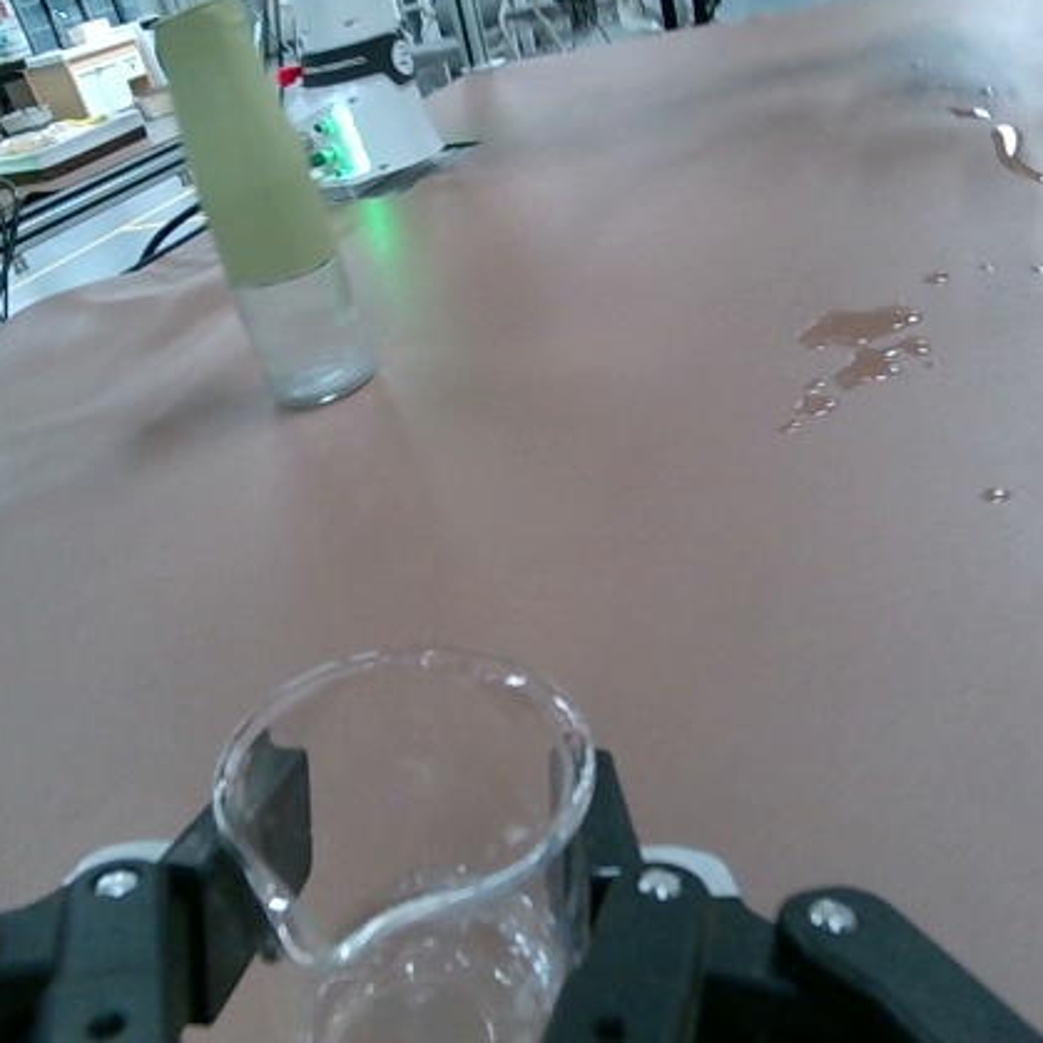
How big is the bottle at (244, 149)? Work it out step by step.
Physical size ≈ 23.2 cm
Opposite edges: (194, 5), (331, 400)
Size in pixels = √((331 − 194)² + (400 − 5)²) = 418 px
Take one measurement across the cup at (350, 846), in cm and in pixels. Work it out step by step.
Physical size ≈ 4.5 cm
Opposite edges: (227, 846), (568, 846)
Size in pixels = 568 − 227 = 341 px
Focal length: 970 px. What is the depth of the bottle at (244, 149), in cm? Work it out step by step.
Distance = focal length × physical size / size in pixels = 970 × 23.2 / 418 = 53.8 cm
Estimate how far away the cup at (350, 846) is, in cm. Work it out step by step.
Distance = focal length × physical size / size in pixels = 970 × 4.5 / 341 = 12.8 cm
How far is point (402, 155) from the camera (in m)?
1.085
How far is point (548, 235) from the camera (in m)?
0.796
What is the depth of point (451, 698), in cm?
15.4
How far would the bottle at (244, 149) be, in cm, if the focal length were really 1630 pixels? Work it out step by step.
Distance = focal length × physical size / size in pixels = 1630 × 23.2 / 418 = 90.5 cm
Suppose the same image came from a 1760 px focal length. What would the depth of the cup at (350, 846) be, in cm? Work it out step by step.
Distance = focal length × physical size / size in pixels = 1760 × 4.5 / 341 = 23.2 cm
